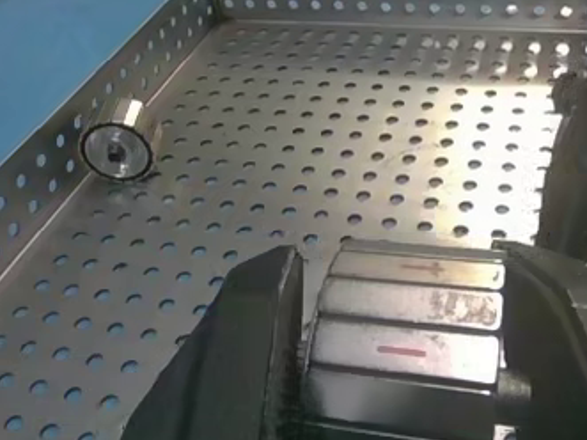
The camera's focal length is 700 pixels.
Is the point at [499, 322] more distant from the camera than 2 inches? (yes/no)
yes
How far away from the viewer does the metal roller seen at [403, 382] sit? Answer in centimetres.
approximately 7.6 centimetres
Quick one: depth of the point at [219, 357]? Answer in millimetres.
approximately 74 millimetres
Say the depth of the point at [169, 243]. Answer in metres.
approximately 0.299 metres
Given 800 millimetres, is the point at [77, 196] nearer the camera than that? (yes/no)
yes
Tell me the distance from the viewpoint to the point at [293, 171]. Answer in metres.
approximately 0.322 metres
